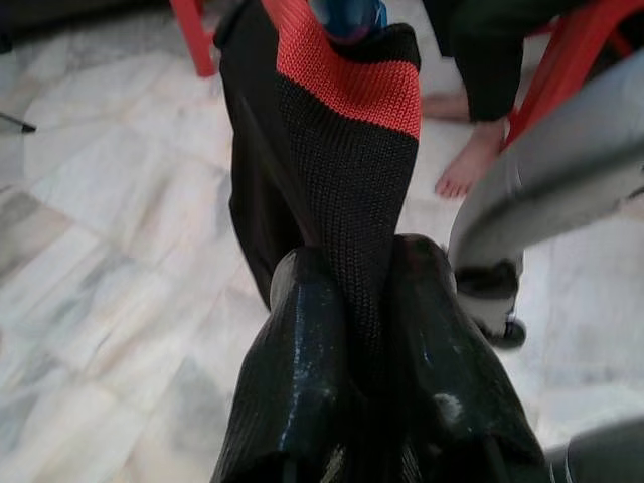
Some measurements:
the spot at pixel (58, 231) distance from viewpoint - 106.9 centimetres
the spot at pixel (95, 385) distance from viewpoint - 87.6 centimetres
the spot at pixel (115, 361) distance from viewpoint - 89.3 centimetres
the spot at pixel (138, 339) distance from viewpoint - 90.8 centimetres
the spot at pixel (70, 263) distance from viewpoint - 102.0 centimetres
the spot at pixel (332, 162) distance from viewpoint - 7.9 centimetres
